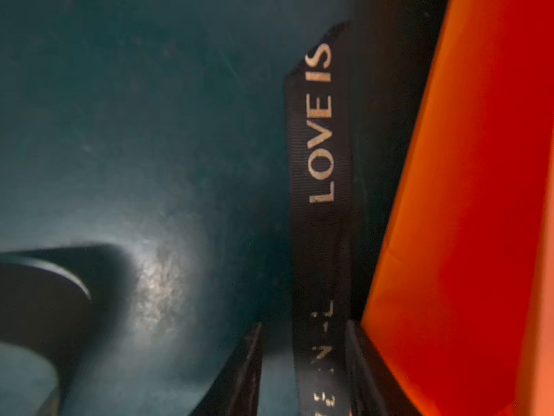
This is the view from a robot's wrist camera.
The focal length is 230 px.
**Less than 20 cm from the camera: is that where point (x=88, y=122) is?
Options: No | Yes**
Yes

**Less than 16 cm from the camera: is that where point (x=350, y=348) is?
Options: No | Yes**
Yes

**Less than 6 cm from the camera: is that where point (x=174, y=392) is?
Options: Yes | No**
No

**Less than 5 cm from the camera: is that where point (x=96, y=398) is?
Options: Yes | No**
No

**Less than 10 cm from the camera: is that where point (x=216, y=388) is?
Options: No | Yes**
Yes

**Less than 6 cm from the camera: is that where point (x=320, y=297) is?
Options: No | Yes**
No

